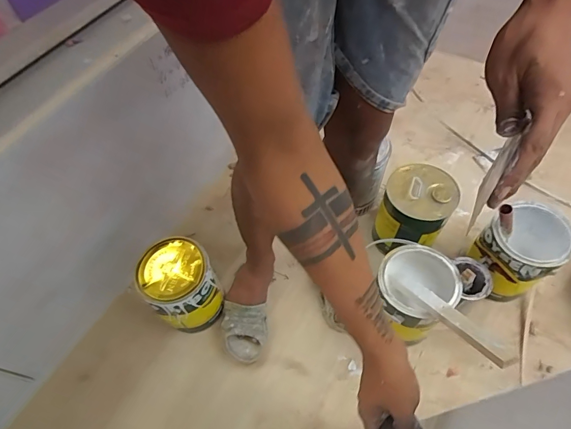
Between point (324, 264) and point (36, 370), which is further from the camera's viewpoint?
point (36, 370)

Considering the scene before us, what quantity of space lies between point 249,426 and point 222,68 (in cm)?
76.7

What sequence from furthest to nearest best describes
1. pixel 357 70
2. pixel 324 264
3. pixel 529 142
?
1. pixel 357 70
2. pixel 324 264
3. pixel 529 142

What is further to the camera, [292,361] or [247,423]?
[292,361]

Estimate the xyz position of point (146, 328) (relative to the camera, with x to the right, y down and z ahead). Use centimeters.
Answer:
(-35.7, 29.3, 93.0)

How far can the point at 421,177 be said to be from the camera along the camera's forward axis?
941 millimetres

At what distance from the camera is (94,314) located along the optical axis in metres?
0.902

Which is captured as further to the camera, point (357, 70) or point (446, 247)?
point (446, 247)

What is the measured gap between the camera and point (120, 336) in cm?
91.5

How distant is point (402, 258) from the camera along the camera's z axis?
813mm

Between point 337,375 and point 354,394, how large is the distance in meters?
0.056

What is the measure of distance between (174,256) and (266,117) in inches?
22.78

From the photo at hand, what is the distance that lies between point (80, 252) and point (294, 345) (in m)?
0.544

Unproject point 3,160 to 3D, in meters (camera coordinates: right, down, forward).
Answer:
(-0.450, -0.085, 0.588)

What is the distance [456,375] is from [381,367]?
1.819ft

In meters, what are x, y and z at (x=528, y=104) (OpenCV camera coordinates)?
(0.203, -0.091, 0.334)

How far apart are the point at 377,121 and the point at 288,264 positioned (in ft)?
1.712

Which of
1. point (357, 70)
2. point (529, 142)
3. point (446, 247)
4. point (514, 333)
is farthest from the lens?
point (446, 247)

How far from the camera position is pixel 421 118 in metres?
1.259

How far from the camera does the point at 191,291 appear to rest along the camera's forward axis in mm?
769

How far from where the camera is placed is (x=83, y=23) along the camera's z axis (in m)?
1.749

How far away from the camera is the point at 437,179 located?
0.927 metres

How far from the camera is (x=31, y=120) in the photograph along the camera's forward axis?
621 millimetres
